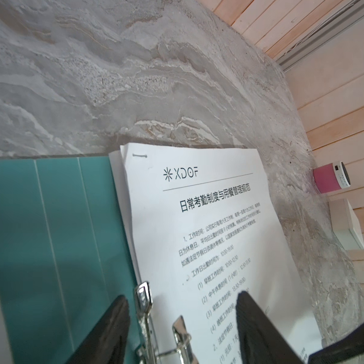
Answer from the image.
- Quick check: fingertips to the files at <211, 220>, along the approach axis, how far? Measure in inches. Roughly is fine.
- 3 inches
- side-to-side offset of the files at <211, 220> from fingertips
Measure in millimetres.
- 28 millimetres to the right
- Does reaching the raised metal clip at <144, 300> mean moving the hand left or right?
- left
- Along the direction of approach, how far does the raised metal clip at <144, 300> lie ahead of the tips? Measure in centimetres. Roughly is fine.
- 1 centimetre
